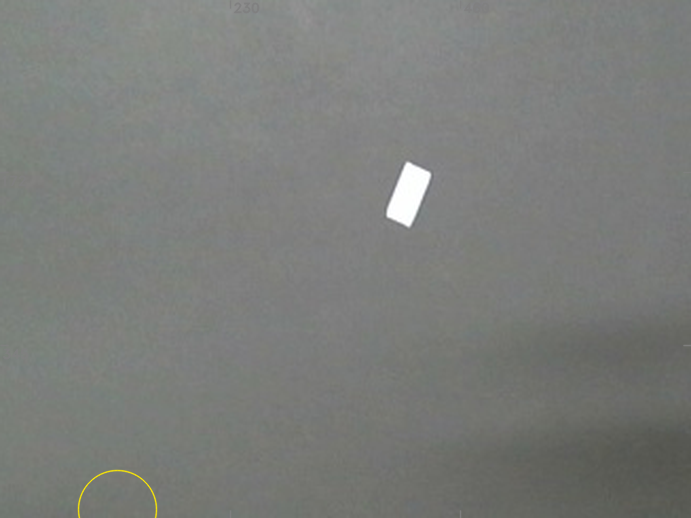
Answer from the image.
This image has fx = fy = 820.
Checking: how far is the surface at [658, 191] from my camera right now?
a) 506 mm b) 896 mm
a
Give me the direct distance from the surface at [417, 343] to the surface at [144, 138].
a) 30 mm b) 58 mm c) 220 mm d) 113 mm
c
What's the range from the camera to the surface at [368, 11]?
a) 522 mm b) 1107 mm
a
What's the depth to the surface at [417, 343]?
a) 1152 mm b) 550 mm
b
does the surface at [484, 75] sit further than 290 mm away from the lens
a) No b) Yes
b
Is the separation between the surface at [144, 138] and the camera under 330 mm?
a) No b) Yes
a
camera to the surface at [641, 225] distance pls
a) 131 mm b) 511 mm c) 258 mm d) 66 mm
b
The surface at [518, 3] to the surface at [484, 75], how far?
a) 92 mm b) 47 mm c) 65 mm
b
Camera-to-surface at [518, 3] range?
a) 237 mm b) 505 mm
b
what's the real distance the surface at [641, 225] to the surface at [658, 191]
24 mm
